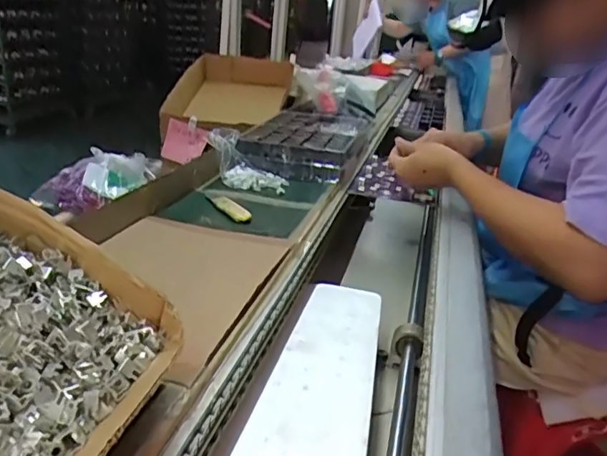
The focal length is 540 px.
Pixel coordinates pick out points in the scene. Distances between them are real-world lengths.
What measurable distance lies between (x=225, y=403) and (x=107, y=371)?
0.097 m

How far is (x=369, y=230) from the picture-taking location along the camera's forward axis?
108.7 centimetres

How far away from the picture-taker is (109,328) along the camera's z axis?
0.358 metres

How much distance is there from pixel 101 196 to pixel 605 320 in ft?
2.715

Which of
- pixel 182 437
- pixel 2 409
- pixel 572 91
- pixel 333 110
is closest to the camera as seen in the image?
pixel 2 409

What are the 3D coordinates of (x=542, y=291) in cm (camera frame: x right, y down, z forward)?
(36.7, 9.7, 83.2)

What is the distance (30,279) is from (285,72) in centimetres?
137.5

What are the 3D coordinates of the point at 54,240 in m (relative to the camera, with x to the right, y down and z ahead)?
(-0.185, 0.009, 0.403)

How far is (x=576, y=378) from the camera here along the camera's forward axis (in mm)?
874

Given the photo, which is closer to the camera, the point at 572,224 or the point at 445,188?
the point at 572,224

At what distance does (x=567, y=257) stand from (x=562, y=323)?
224 millimetres

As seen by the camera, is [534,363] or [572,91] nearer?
[572,91]

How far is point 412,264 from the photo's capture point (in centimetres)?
104.0

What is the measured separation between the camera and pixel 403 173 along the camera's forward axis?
83.9 centimetres

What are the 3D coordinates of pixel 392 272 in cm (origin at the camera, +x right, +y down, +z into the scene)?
(17.6, 8.7, 107.6)

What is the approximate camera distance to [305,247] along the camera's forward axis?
0.644 metres

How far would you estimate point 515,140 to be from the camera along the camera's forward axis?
83.1cm

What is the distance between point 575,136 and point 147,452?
0.599 meters

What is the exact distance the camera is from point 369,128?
154.4 centimetres

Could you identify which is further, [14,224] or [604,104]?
[604,104]

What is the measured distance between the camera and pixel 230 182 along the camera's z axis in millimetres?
857

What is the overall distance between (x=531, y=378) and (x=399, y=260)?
31.0cm

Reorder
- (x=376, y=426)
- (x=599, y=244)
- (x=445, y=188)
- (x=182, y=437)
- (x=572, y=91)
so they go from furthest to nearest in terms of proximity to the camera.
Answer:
(x=445, y=188), (x=572, y=91), (x=599, y=244), (x=376, y=426), (x=182, y=437)
